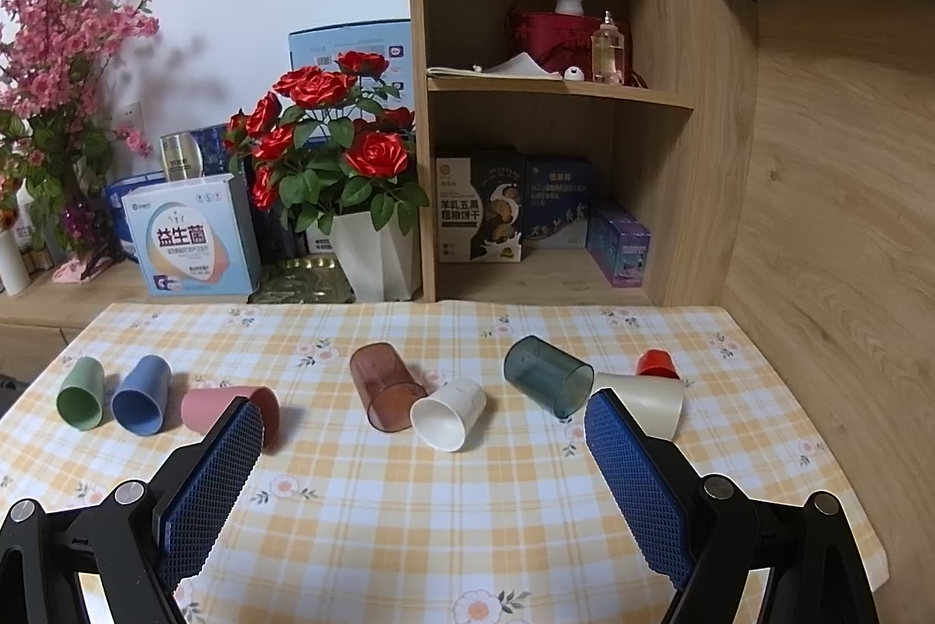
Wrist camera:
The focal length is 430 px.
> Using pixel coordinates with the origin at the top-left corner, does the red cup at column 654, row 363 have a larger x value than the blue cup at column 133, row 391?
yes
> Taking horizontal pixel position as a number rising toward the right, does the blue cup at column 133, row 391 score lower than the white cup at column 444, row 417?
yes
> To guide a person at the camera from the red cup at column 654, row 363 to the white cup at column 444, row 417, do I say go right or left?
left
